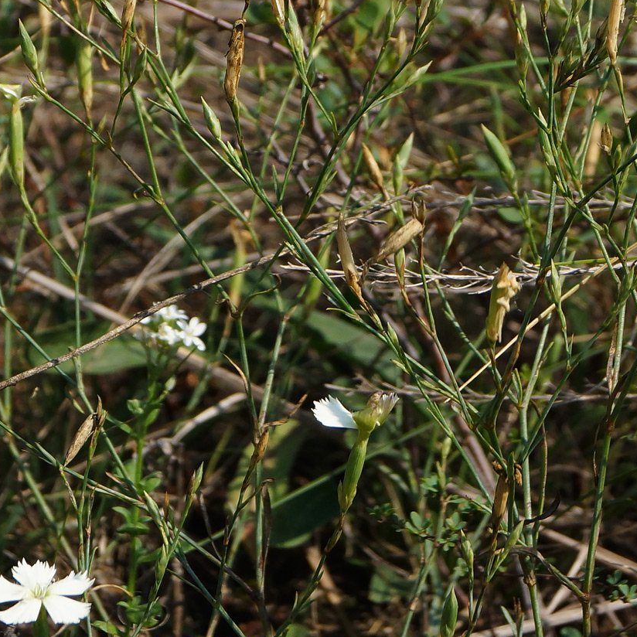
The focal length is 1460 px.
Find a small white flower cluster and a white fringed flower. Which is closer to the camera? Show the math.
Small white flower cluster: pixel (175, 328), depth ~ 43.6 cm
White fringed flower: pixel (358, 419), depth ~ 32.6 cm
Depths: 32.6 < 43.6
Closer to the camera: white fringed flower
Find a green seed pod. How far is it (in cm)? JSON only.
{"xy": [16, 144], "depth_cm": 37.6}
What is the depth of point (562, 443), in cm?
50.7
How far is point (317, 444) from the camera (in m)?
0.534
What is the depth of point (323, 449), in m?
0.532
